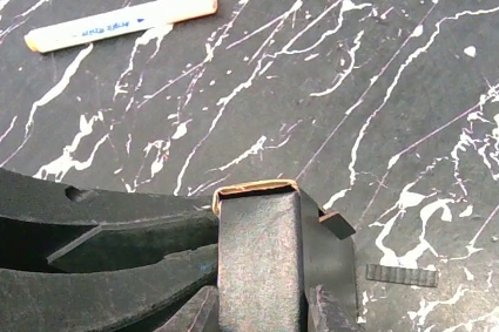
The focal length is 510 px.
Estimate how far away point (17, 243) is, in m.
0.142
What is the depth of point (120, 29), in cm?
28.9
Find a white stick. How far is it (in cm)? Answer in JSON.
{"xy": [194, 5], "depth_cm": 27.4}
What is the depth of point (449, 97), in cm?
22.7
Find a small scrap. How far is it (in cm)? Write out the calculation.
Location: (408, 276)
Endpoints: (366, 272), (437, 279)
Apparent size = √((437 − 366)² + (279 − 272)²) = 71 px
Real size ≈ 2.9 cm
Distance from the camera = focal length × real size / apparent size = 510 × 2.9 / 71 = 20.8 cm
